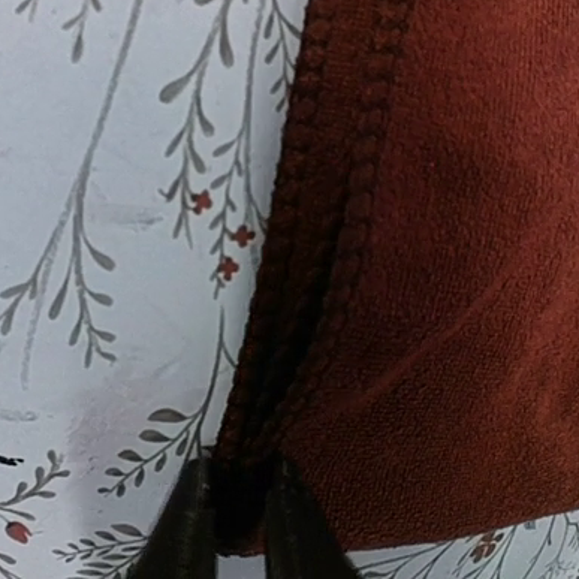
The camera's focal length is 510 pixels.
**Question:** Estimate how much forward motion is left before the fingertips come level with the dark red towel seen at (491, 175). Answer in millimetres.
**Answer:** Approximately 21 millimetres.

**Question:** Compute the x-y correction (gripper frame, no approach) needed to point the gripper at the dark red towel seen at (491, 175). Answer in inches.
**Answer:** 1.9 inches right, then 2.2 inches up.

